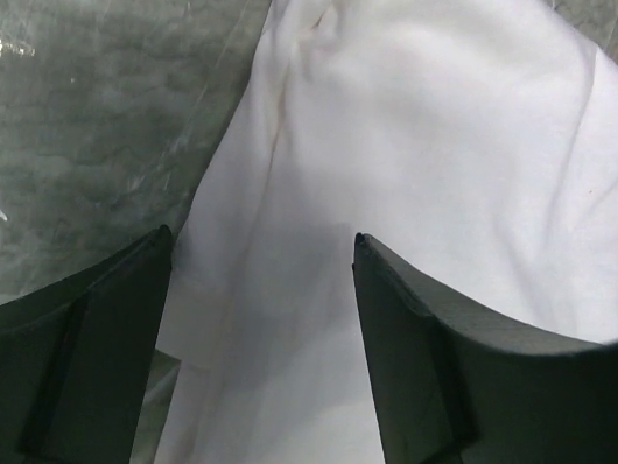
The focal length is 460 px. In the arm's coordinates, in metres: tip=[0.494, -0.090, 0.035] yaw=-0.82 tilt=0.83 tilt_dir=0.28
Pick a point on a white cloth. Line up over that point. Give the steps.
White cloth: at (425, 111)
Where the gripper would land: (258, 239)
Offset right in the image ~ 0.063 m
Offset up in the image ~ 0.043 m
Image right, in the arm's axes = (cos(yaw), sin(yaw)) = (cos(-0.82), sin(-0.82)) = (0.682, -0.731)
Image up, in the arm's axes = (-sin(yaw), cos(yaw)) = (0.731, 0.682)
Move = offset right * image right + offset up * image up = 0.063 * (0.682, -0.731) + 0.043 * (0.731, 0.682) = (0.074, -0.017) m
Goal = tip + move = (0.494, -0.090) + (0.074, -0.017) = (0.568, -0.107) m
Length of the move = sqrt(0.074**2 + (-0.017)**2) = 0.076 m
Lined up already (within 0.02 m)? 0.076 >= 0.02, so no
